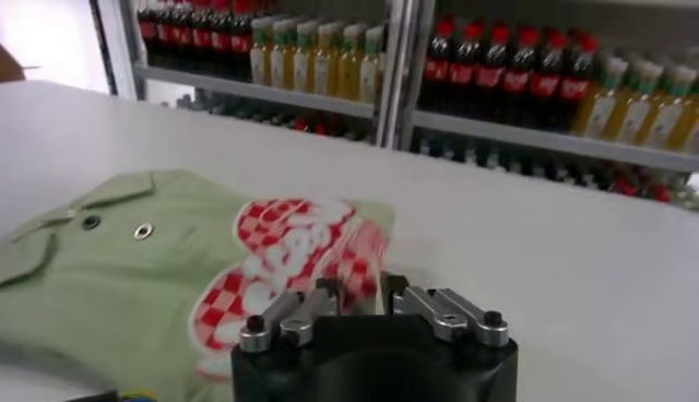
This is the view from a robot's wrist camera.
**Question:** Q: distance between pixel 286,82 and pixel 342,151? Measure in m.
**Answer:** 0.692

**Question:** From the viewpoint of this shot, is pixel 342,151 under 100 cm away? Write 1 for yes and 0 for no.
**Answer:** 1

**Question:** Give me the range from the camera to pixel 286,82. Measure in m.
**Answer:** 1.134

